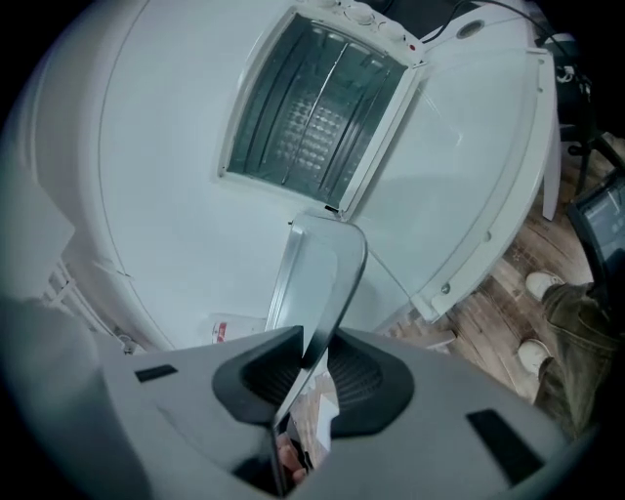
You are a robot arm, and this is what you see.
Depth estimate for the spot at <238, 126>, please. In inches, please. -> I'd estimate 6.7 in.
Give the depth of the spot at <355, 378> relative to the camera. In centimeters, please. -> 6.8 cm or so.
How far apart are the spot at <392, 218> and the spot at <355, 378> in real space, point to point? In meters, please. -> It's about 0.178 m.
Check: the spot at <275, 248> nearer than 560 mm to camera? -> no
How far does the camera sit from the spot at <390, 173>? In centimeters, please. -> I'd say 19.2 cm.
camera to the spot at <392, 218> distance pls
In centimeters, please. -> It's 17.7 cm away.
